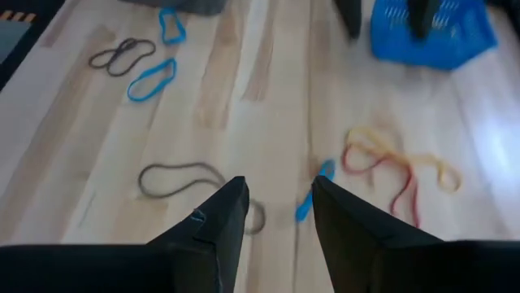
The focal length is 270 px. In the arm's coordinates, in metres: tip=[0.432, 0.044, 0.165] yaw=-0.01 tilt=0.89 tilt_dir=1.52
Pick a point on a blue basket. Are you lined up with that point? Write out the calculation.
Blue basket: at (465, 33)
Where the gripper would land, going straight down: (260, 251)
Gap right in the picture ≈ 0.303 m
Gap up in the picture ≈ 0.301 m
Picture right, in the arm's axes = (cos(yaw), sin(yaw)) = (cos(-0.01), sin(-0.01)) = (1.000, -0.010)
Picture up, in the arm's axes = (-sin(yaw), cos(yaw)) = (0.010, 1.000)
Move = gap right · picture right + gap up · picture up = 0.303 · (1.000, -0.010) + 0.301 · (0.010, 1.000) = (0.306, 0.298) m
Target = tip + move = (0.432, 0.044) + (0.306, 0.298) = (0.738, 0.342) m
Length of the move = √(0.306² + 0.298²) = 0.427 m
Lined up (within 0.02 m)? 0.427 ≥ 0.02, so no
